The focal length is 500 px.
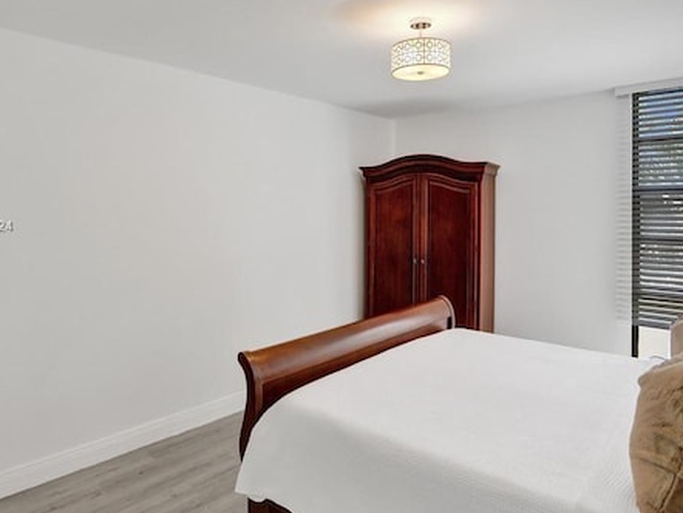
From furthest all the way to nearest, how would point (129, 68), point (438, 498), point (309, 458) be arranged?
point (129, 68) → point (309, 458) → point (438, 498)

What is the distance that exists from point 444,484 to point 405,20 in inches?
78.2

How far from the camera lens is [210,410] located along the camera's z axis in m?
3.49

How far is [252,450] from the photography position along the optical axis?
6.55ft

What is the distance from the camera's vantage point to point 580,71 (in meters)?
3.33

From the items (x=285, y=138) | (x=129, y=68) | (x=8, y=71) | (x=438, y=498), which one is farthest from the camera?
(x=285, y=138)

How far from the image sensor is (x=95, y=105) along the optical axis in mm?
2727

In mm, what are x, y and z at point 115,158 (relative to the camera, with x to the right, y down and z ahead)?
(-1338, -580, 2845)

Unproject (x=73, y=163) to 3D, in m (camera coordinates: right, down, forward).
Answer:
(-1.49, -0.52, 2.67)

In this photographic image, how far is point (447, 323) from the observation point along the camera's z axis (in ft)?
11.3

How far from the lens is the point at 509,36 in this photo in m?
2.64

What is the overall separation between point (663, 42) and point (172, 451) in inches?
142

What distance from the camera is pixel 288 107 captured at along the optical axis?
3919 millimetres

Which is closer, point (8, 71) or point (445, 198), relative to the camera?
point (8, 71)

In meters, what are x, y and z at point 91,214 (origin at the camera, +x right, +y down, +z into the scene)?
(-1.43, -0.24, 2.77)

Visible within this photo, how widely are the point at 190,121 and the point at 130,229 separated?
2.72ft

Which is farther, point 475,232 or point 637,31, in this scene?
point 475,232

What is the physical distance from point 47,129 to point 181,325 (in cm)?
145

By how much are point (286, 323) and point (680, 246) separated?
289cm

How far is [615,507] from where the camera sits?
4.54 ft

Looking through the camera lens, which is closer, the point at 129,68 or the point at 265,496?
the point at 265,496

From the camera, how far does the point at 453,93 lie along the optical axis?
389 centimetres

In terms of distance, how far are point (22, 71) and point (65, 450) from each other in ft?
6.68
